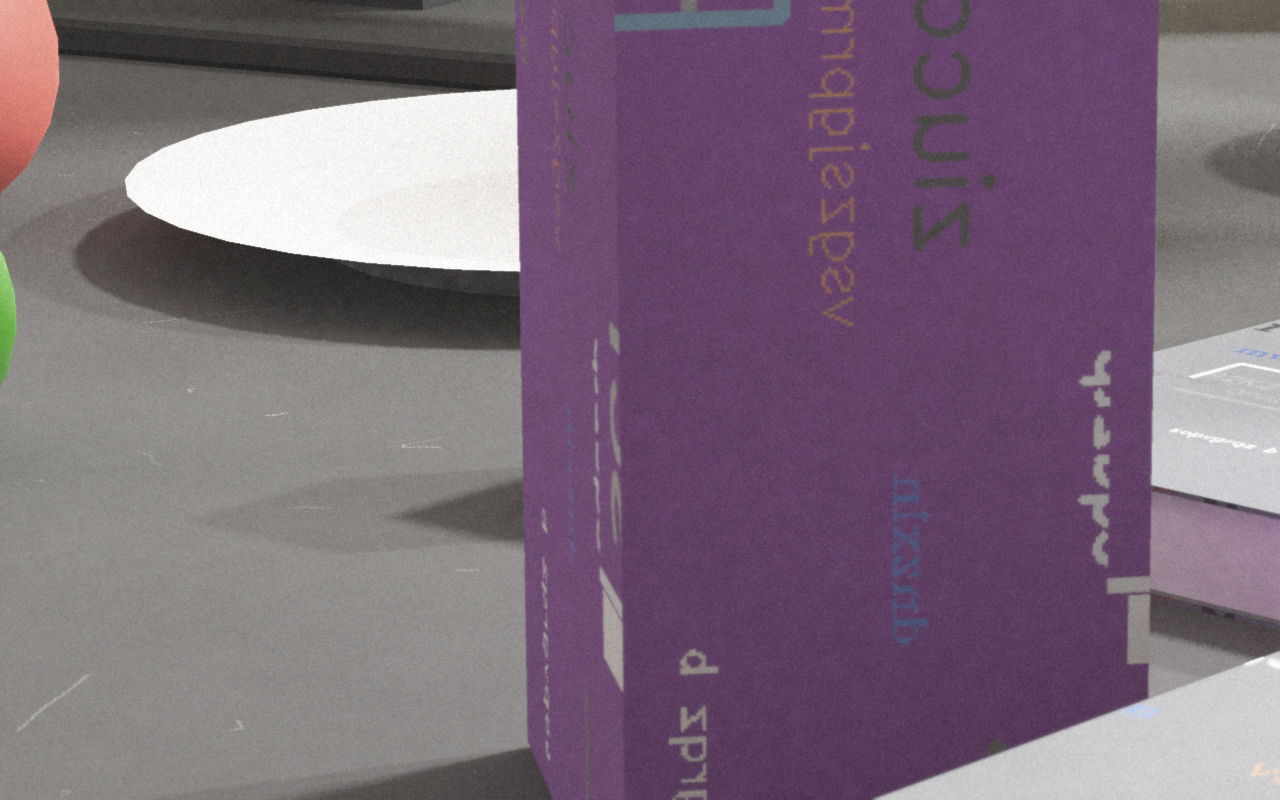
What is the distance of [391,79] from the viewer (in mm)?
1227

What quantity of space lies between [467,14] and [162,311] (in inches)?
12.81

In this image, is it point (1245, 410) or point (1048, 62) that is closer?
point (1048, 62)

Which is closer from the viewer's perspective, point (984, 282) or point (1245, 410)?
point (984, 282)

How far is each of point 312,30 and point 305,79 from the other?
0.021 m

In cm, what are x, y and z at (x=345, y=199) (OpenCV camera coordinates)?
(-6.6, -4.5, 105.1)

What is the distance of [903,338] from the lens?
1.894 feet

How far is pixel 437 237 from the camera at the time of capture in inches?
39.93

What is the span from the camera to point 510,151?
3.590ft

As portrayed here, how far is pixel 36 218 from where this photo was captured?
1.059 meters

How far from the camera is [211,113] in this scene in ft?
3.895

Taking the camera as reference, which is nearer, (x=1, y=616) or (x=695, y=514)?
(x=695, y=514)

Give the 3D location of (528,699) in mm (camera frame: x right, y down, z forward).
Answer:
(-16, 43, 677)

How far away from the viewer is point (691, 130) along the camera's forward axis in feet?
1.860

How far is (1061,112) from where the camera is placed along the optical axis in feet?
1.882

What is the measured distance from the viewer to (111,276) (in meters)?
0.998

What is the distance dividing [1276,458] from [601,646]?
0.197 metres

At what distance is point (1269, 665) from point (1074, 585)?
0.076 m

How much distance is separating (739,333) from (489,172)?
0.515 m

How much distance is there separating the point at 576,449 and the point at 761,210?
0.057 m

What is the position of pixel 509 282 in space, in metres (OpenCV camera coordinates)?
(-0.027, -0.024, 0.966)
